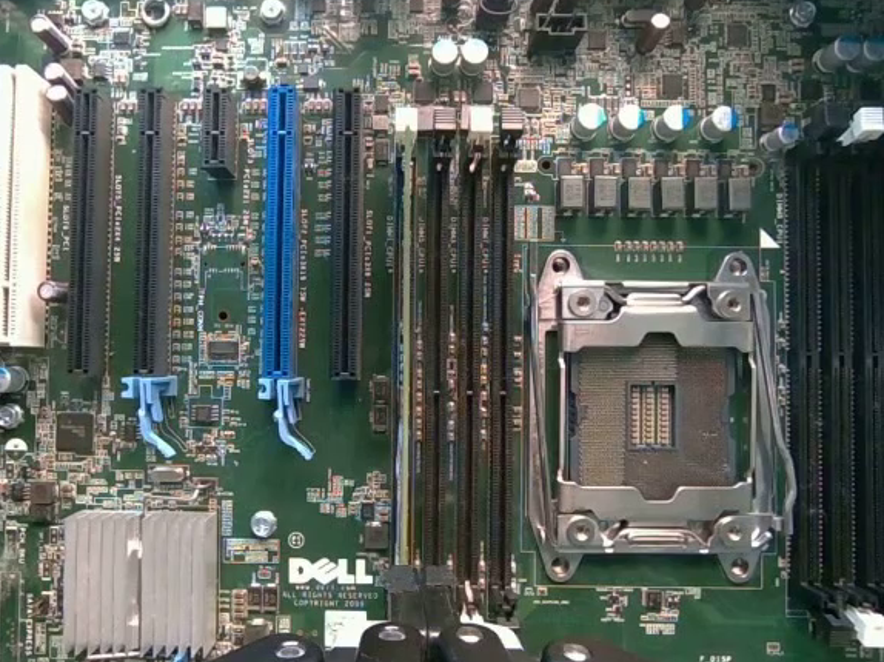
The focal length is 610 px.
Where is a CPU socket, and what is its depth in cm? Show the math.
Location: (653, 458)
Edge pixels: (656, 282), (656, 553)
Size in pixels = 553 - 282 = 271 px
Actual size ≈ 8.4 cm
Distance = focal length * actual size / size in pixels = 610 * 8.4 / 271 = 18.9 cm
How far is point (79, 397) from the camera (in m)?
0.194
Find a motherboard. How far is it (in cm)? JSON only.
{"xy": [334, 288], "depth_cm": 18.7}
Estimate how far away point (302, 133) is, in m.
0.196
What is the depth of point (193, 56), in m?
0.197
